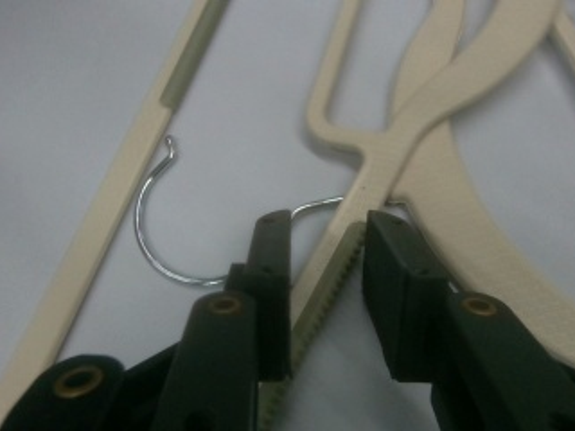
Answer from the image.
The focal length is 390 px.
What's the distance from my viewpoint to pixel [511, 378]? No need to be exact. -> 5 centimeters.
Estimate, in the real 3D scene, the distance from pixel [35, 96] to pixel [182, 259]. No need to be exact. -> 9 centimeters.
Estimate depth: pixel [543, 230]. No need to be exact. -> 11 centimeters.
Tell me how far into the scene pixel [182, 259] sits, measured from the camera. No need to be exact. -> 12 centimeters.
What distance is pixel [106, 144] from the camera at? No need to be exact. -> 14 centimeters.
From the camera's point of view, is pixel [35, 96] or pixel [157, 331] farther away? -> Pixel [35, 96].
